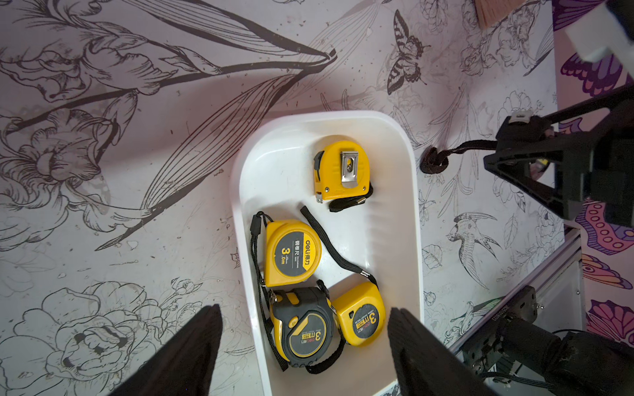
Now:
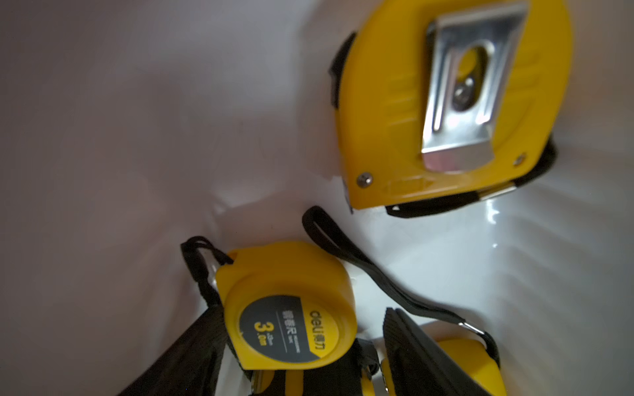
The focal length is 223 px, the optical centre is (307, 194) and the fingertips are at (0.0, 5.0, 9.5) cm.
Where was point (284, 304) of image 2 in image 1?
[296, 236]
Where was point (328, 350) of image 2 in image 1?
[310, 265]
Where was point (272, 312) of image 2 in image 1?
[290, 241]
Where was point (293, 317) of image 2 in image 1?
[299, 244]
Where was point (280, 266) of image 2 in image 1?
[296, 222]
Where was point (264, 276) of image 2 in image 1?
[291, 225]
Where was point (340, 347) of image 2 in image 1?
[315, 262]
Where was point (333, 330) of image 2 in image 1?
[313, 251]
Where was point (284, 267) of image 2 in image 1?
[297, 222]
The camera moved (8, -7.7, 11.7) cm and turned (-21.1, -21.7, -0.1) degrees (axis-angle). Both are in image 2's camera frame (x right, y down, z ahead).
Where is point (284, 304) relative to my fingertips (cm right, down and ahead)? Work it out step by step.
Match in image 1: (296, 236)
Lens distortion: small
Corrected for the turn = (296, 236) rotated by (21.1, 21.7, 0.1) degrees = (384, 152)
Parallax in y = 152 - 304 = -152 px
Pixels from centre = 152 - 194 = -42 px
Depth = (focal length × move down - pixels from centre × move ahead) / parallax = (223 × (-7.7) - (-42) × 11.7) / (-152) = (-1717.1 - (-491.4)) / (-152) = -1225.7 / (-152) = 8.1 cm
Right of the camera ≈ -0.8 cm
Down from the camera ≈ 3.7 cm
Offset = (right, down, depth) - fingertips = (-0.8, 3.7, 8.1) - (0.0, 5.0, 9.5) = (-0.8, -1.3, -1.4) cm
Between the fingers? no
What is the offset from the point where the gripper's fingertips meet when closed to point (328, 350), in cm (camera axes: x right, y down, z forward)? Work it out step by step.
Match in image 1: (310, 265)
Lens distortion: small
Corrected for the turn = (310, 265) rotated by (21.1, 21.7, 0.1) degrees = (398, 182)
Parallax in y = 182 - 350 = -168 px
Pixels from centre = 182 - 194 = -12 px
Depth = (focal length × move down - pixels from centre × move ahead) / parallax = (223 × (-7.7) - (-12) × 11.7) / (-168) = (-1717.1 - (-140.4)) / (-168) = -1576.7 / (-168) = 9.4 cm
Right of the camera ≈ 0.9 cm
Down from the camera ≈ 6.2 cm
Offset = (right, down, depth) - fingertips = (0.9, 6.2, 9.4) - (0.0, 5.0, 9.5) = (0.9, 1.2, -0.1) cm
Between the fingers? yes
